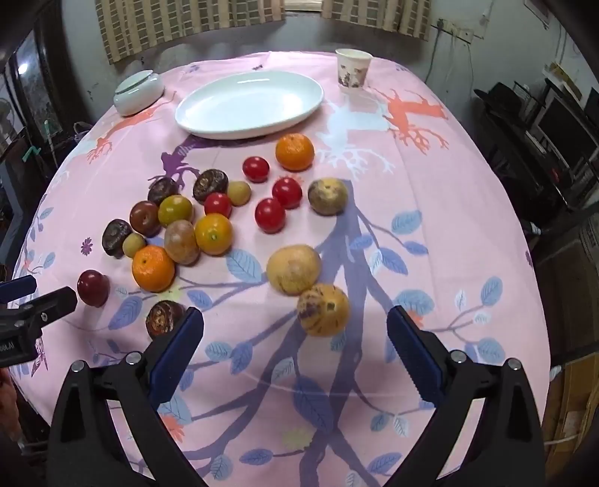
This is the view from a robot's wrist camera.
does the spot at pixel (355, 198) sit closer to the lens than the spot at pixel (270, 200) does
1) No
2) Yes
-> 1)
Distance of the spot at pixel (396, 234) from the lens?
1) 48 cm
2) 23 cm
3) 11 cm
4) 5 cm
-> 2)
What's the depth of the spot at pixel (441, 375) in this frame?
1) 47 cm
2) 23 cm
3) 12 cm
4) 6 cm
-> 4)
